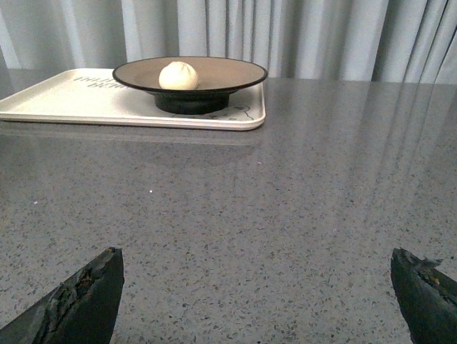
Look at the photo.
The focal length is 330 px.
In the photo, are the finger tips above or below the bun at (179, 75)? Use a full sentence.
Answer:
In the photo, the finger tips are below the bun at (179, 75).
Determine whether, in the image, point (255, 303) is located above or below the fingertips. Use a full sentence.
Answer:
In the image, point (255, 303) is below the fingertips.
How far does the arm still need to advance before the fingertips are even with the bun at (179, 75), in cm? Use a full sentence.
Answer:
In the gripper's forward direction, the gap from the tips to the bun at (179, 75) measures 39.7 centimetres.
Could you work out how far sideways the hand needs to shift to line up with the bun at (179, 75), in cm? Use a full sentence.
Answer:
With respect to the gripper tips, the lateral displacement of the bun at (179, 75) is 7.1 centimetres left.
